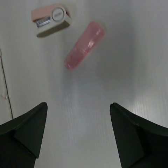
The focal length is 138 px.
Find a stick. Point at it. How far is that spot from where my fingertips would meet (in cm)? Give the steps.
Where the fingertips would meet: pixel (78, 105), depth ~ 14.9 cm
Stick: pixel (83, 45), depth ~ 22.4 cm
Forward = object depth - fingertip depth = 22.4 - 14.9 = 7.5 cm
Right of the fingertips ~ 0.7 cm
Down from the fingertips ~ -8.7 cm
Straight-line distance = sqrt(forward**2 + right**2 + down**2) = sqrt(7.5**2 + 0.7**2 + (-8.7)**2) = 11.5 cm
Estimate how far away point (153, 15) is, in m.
0.194
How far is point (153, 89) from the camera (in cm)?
20.6
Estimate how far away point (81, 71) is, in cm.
23.5
